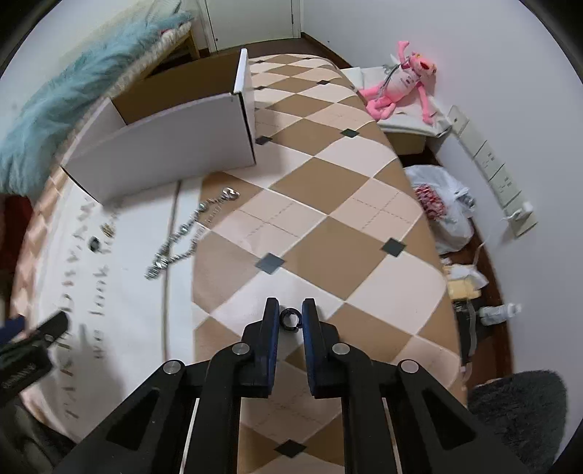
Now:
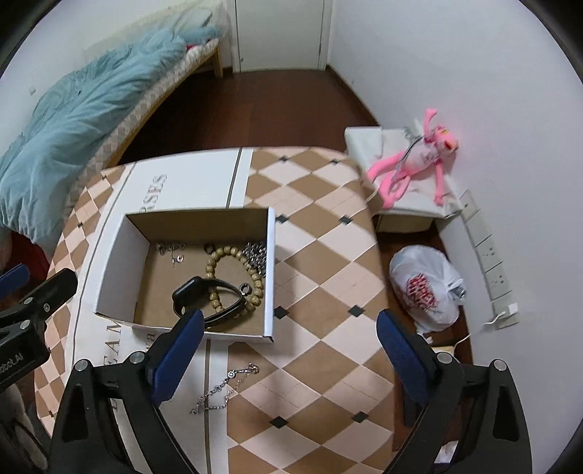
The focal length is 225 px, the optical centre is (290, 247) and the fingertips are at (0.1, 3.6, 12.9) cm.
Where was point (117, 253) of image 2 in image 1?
[96, 125]
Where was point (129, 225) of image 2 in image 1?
[112, 108]
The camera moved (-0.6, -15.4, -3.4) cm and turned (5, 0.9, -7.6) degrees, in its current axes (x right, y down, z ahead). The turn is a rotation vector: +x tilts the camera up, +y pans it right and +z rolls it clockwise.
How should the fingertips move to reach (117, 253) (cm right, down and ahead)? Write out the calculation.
Same point in image 1: (96, 125)
Lens distortion: too large to triangulate
Estimated depth ≈ 19.2 cm
Right of the camera ≈ -18.9 cm
Down from the camera ≈ 0.6 cm
From the fingertips = (right, down, depth) - fingertips = (-18.9, 0.6, 19.2) - (0.1, 3.6, 12.9) = (-19.0, -3.0, 6.3) cm
Between the fingers? no
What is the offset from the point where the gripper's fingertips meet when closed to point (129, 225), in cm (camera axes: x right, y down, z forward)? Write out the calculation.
Same point in image 1: (112, 108)
Lens distortion: too large to triangulate
Estimated depth ≈ 21.3 cm
Right of the camera ≈ -18.8 cm
Down from the camera ≈ -2.7 cm
From the fingertips = (right, down, depth) - fingertips = (-18.8, -2.7, 21.3) - (0.1, 3.6, 12.9) = (-18.9, -6.3, 8.4) cm
Between the fingers? no
